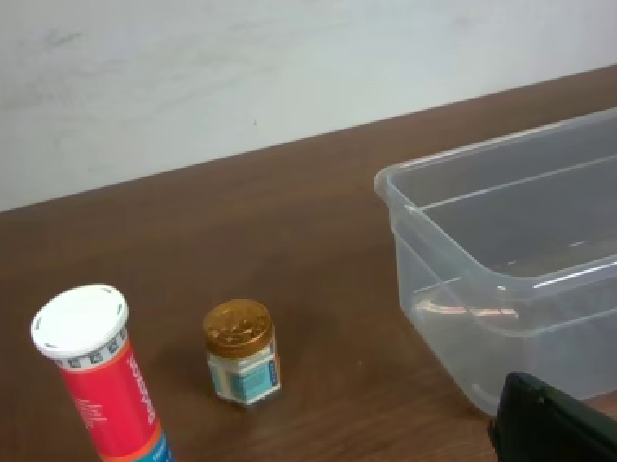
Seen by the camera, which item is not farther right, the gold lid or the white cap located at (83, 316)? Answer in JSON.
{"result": "the white cap"}
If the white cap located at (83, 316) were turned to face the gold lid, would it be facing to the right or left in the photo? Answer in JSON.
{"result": "right"}
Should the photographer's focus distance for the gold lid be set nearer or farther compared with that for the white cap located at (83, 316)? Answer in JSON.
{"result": "farther"}
